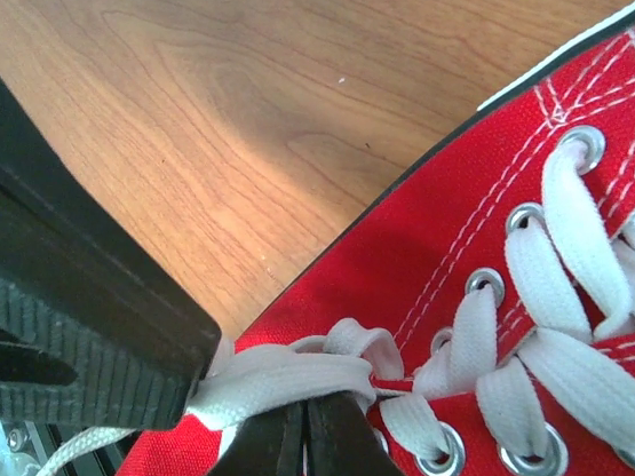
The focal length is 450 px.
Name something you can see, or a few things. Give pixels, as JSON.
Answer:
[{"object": "laces", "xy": [278, 373]}]

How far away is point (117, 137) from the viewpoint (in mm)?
235

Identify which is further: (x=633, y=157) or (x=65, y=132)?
(x=65, y=132)

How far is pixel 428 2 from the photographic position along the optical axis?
0.14 meters

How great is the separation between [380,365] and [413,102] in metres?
0.09

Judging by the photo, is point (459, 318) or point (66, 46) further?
point (66, 46)

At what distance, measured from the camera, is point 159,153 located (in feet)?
0.70

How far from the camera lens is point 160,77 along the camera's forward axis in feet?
0.71

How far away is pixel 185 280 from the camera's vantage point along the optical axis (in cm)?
19.5

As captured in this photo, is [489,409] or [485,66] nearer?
[489,409]

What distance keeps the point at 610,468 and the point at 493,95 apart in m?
0.10

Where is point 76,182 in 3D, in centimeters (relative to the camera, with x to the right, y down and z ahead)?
(-3.6, -0.8, 6.4)

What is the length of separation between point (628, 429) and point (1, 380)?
9.0cm

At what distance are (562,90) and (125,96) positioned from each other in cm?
21.5

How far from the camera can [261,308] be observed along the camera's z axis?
0.558 ft

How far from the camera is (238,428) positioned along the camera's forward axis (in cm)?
6.4

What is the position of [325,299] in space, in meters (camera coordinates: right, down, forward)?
(0.002, 0.016, 0.120)

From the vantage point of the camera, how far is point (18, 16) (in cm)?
32.6
